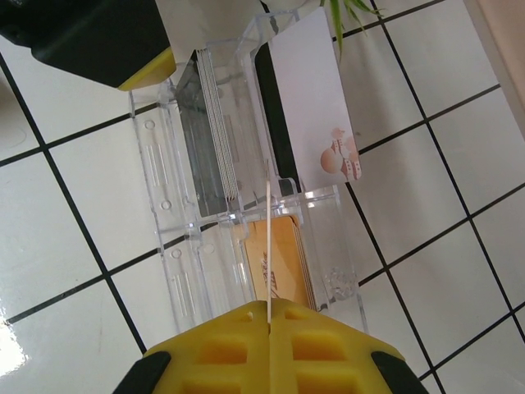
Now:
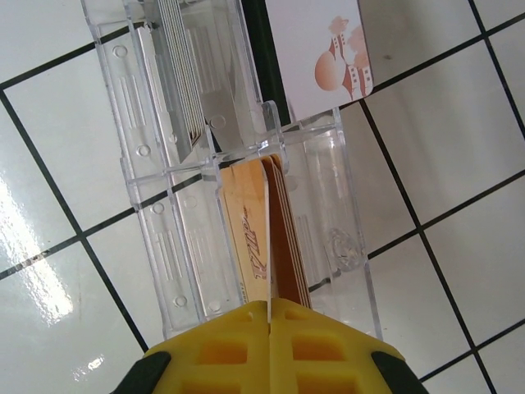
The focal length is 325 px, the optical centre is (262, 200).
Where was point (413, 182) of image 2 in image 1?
[379, 230]
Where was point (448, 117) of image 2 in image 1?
[404, 180]
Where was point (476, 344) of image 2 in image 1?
[434, 364]
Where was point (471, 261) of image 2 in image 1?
[426, 294]
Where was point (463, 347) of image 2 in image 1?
[423, 368]
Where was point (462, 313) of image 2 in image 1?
[421, 338]
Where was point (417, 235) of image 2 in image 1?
[384, 272]
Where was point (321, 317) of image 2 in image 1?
on the gripper
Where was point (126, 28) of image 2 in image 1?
[154, 105]
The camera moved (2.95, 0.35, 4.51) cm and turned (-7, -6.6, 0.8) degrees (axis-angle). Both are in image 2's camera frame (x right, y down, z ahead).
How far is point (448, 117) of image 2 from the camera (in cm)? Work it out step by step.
Match in image 1: (404, 180)
Lens distortion: small
With the camera's turn undone = (404, 180) rotated by (7, 6.6, -0.8) degrees = (453, 135)
Parallax in y = 135 - 117 = 18 px
Pixels from centre = 135 - 200 = -65 px
Depth = (focal length × move down - pixels from centre × move ahead) / parallax = (325 × 0.35 - (-65) × 4.51) / 18 = (113.75 - (-293.15)) / 18 = 406.9 / 18 = 22.6 cm
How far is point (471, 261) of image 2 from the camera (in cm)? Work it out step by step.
Match in image 1: (426, 294)
Lens distortion: small
With the camera's turn undone = (426, 294) rotated by (7, 6.6, -0.8) degrees = (472, 254)
Parallax in y = 254 - 261 = -7 px, too small to triangulate
Depth by eye ≈ 22.9 cm
